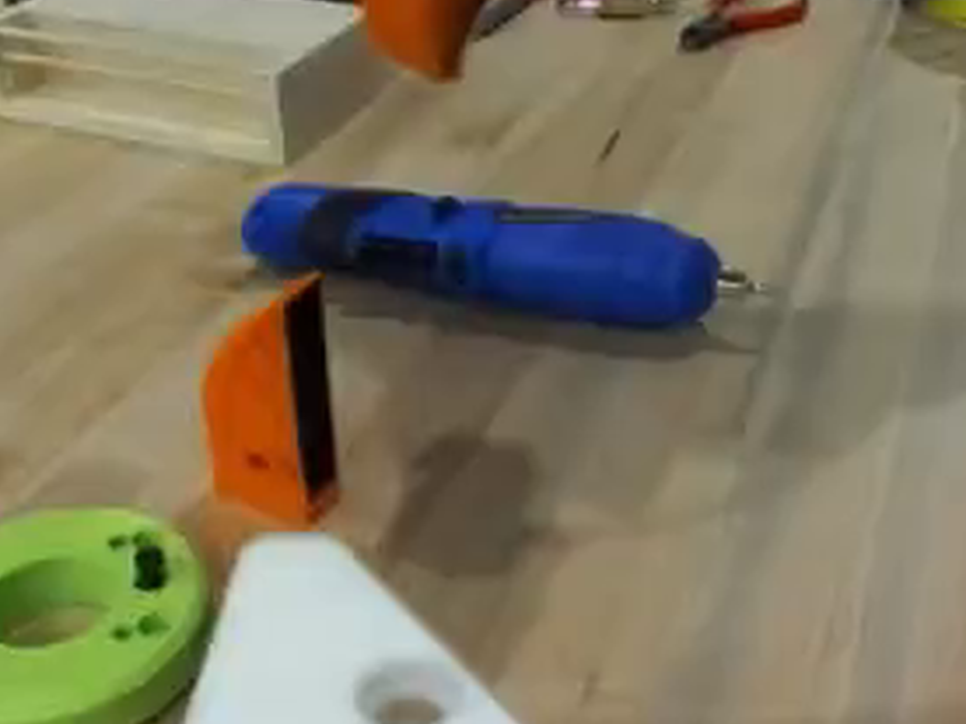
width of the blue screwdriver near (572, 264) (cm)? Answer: 4.1cm
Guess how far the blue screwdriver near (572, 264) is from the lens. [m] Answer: 0.512m
